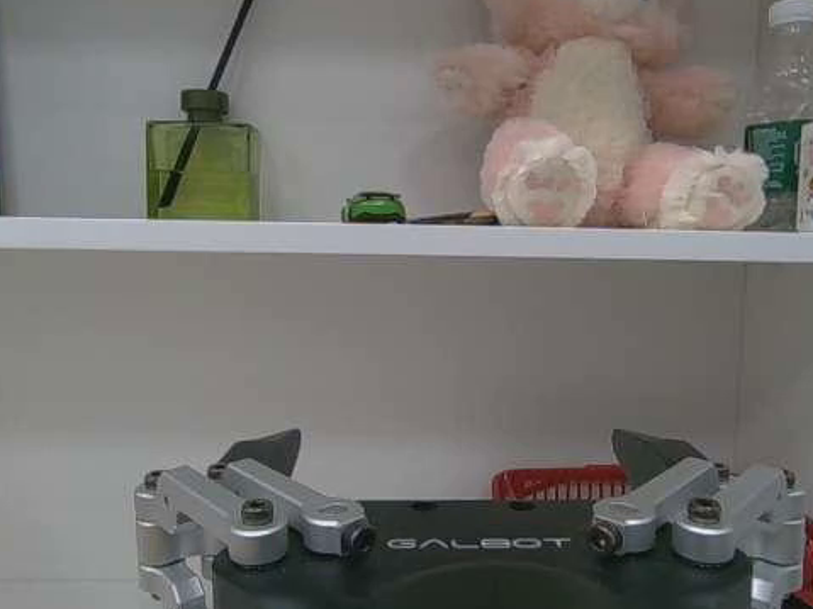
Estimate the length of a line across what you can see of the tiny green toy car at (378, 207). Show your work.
True size: about 4.1 cm
Edge pixels: (343, 207), (404, 207)
Size in pixels = 404 - 343 = 61 px
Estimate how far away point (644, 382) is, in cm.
65.1
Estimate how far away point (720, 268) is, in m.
0.645
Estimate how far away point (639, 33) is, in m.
0.525
